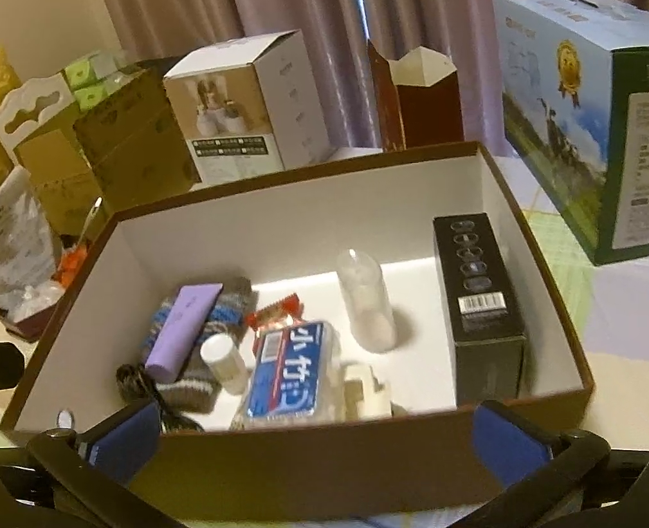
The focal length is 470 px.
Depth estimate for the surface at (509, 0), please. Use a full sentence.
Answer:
The surface at (509, 0) is at a depth of 43.1 cm.
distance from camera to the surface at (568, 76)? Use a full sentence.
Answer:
The camera is separated from the surface at (568, 76) by 35.1 cm.
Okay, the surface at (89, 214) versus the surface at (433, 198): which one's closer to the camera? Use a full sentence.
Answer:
In the depth comparison of the surface at (89, 214) and the surface at (433, 198), the closer one is the surface at (433, 198).
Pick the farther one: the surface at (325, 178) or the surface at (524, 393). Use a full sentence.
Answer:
Of the surface at (325, 178) and the surface at (524, 393), the one farther from the camera is the surface at (325, 178).
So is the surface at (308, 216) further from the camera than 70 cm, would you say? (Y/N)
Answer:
N.
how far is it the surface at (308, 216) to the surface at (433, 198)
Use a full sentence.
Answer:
The 3D distance between the surface at (308, 216) and the surface at (433, 198) comes to 11.0 cm.
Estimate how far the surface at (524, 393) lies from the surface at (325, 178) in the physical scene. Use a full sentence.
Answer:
A straight line from the surface at (325, 178) to the surface at (524, 393) would be 23.0 cm long.
